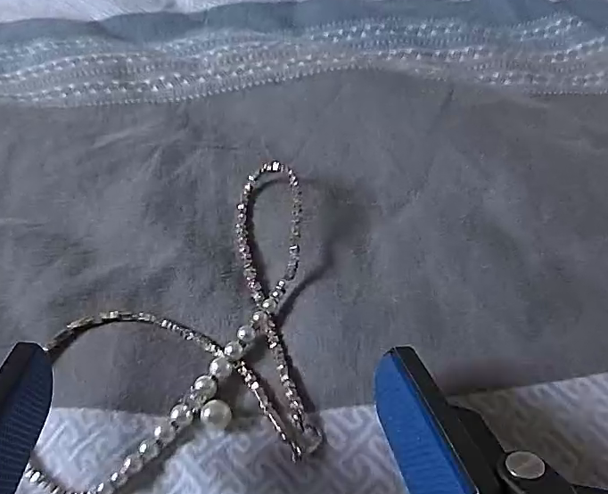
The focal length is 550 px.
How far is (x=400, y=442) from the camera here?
10.5 cm

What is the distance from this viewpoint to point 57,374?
0.14 metres

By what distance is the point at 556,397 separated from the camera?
0.13 metres

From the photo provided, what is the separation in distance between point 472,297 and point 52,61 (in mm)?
240

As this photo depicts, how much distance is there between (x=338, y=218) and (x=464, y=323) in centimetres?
5.4

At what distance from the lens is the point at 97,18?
30.2 cm

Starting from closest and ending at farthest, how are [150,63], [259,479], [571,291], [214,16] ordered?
[259,479], [571,291], [150,63], [214,16]

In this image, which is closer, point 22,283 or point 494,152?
point 22,283

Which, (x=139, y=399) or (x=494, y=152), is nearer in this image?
(x=139, y=399)

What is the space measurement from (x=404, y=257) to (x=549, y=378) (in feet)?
0.19

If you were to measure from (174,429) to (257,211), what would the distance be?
78 mm

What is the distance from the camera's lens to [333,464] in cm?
12.3

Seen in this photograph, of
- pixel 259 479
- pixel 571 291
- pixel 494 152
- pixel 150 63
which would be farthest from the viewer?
pixel 150 63

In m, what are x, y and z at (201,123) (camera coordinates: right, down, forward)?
(-0.041, -0.050, 0.215)

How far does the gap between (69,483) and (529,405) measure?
0.12m

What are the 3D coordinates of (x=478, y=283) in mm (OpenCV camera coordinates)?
(51, 11, 155)

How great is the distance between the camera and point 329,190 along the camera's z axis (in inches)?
7.32

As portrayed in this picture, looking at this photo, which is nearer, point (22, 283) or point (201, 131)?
point (22, 283)

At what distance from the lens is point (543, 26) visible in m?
0.27

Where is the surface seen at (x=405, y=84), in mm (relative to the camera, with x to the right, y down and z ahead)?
(46, -70, 231)

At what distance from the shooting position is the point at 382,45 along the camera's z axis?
0.26 meters

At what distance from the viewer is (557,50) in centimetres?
25.3

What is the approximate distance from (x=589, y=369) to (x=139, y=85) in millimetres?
217
